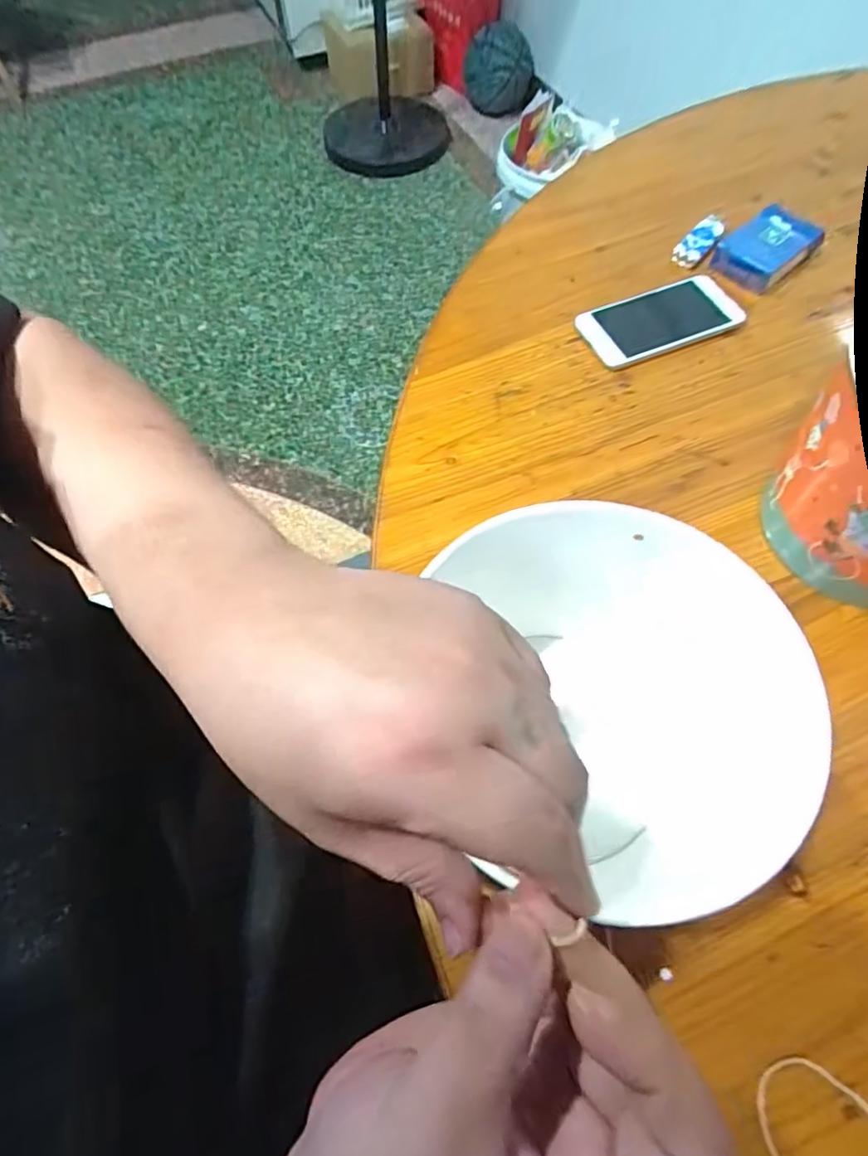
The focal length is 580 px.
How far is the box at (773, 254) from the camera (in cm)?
51.6
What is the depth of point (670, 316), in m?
0.49
